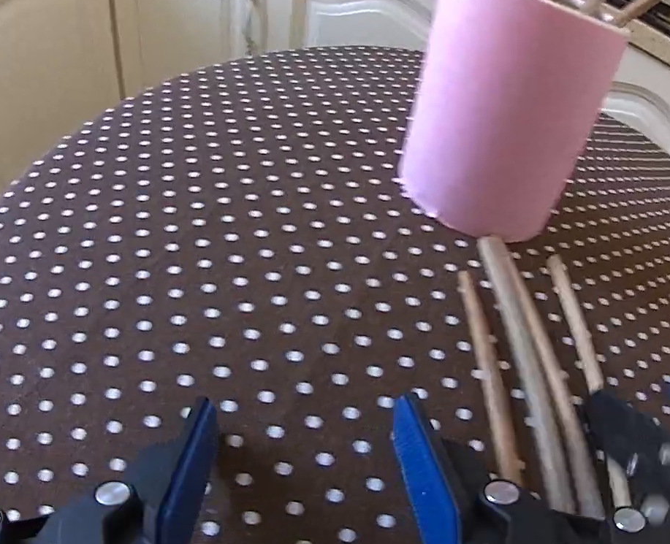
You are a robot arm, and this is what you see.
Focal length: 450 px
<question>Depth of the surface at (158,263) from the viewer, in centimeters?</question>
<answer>About 16.4 centimeters</answer>
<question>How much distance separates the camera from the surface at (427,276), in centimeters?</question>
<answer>About 17.8 centimeters</answer>
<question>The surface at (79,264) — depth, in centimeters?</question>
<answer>About 15.8 centimeters</answer>
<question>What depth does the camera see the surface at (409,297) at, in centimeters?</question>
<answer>About 17.0 centimeters</answer>
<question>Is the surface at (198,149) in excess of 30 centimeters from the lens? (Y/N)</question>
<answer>N</answer>
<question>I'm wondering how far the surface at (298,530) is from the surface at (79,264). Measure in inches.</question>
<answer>About 5.1 inches</answer>
